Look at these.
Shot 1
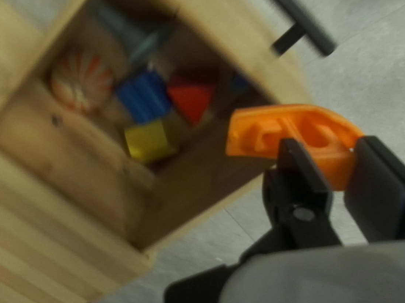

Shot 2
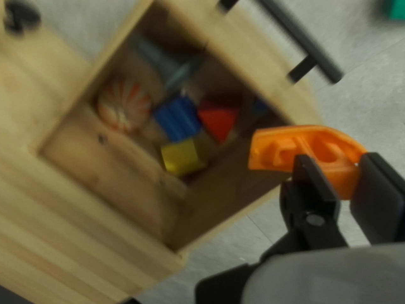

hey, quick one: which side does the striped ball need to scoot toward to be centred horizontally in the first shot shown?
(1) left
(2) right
2
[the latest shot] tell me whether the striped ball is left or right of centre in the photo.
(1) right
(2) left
2
